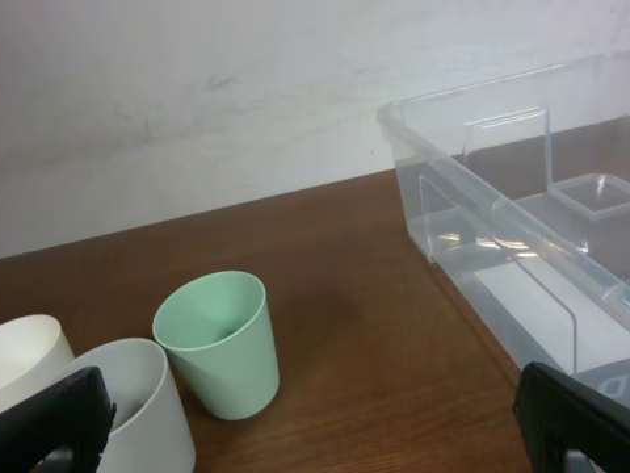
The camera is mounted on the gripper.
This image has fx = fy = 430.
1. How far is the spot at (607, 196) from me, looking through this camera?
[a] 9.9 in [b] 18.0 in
[b]
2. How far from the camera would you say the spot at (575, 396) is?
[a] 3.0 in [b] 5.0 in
[a]
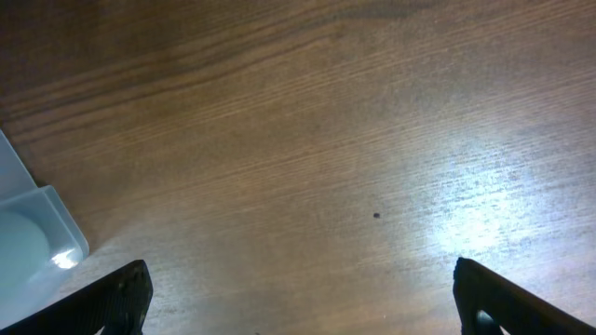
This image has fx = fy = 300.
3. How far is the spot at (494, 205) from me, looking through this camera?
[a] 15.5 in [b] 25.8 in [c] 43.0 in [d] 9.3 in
[d]
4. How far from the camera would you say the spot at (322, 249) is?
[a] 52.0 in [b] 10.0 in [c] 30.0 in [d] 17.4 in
[b]
